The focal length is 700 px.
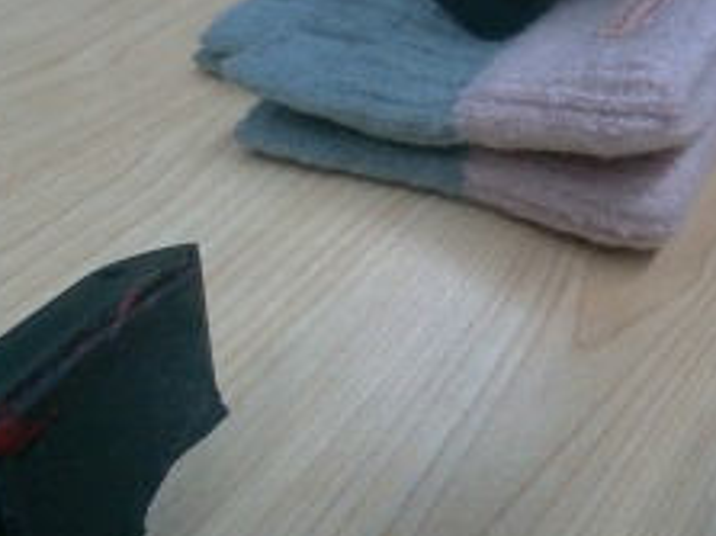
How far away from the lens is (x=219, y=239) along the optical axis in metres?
0.175

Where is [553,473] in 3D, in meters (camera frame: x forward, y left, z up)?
(0.122, -0.035, -0.037)

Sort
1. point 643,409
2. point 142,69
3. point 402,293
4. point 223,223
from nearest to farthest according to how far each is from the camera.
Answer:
point 643,409, point 402,293, point 223,223, point 142,69

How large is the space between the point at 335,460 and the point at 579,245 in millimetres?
73

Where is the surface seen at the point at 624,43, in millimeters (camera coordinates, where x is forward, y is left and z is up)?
(146, -59, 50)

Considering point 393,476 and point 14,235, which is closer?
point 393,476

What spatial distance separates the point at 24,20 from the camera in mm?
266

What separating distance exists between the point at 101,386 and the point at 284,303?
0.082 meters

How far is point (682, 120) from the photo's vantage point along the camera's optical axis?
5.24 inches

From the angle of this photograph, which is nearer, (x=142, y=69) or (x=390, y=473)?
(x=390, y=473)

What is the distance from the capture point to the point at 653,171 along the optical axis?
0.142 meters

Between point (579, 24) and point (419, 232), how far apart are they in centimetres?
6.5

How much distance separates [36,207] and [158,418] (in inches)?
4.92

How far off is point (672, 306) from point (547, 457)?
45 mm

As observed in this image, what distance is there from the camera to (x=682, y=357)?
132 mm

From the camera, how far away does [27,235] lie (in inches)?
7.36

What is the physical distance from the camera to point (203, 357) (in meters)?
0.098

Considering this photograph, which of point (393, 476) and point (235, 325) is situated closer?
point (393, 476)

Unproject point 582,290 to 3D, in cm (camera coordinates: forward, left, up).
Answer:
(14.7, -4.9, -0.5)

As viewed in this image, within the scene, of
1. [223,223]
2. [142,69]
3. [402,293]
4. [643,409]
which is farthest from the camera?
[142,69]

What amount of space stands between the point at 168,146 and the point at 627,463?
148 millimetres

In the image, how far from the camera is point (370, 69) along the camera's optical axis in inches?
7.03

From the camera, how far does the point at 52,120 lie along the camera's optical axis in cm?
22.1
